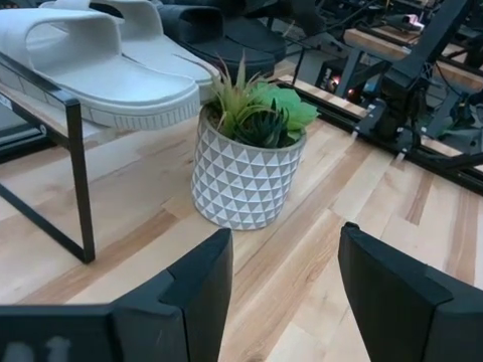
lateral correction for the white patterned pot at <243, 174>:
Left.
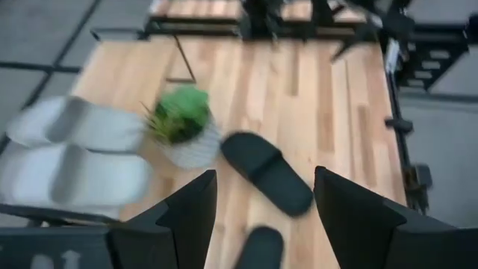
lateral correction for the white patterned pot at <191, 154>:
Left.
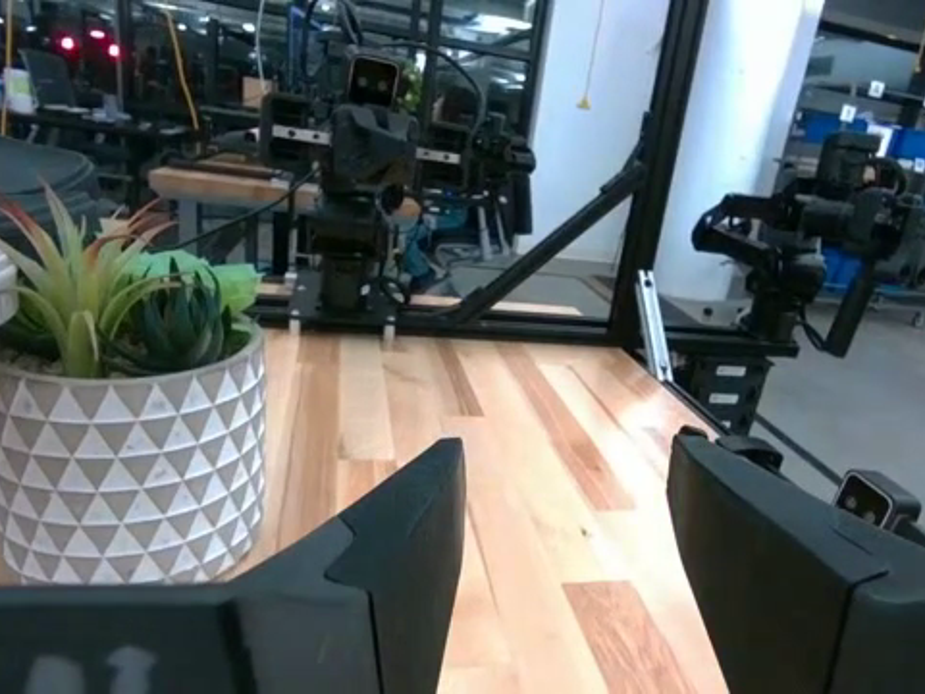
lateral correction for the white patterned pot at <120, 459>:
Left.
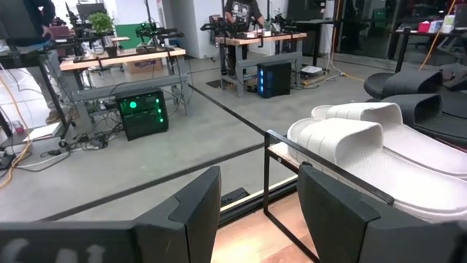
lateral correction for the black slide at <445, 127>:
Right.
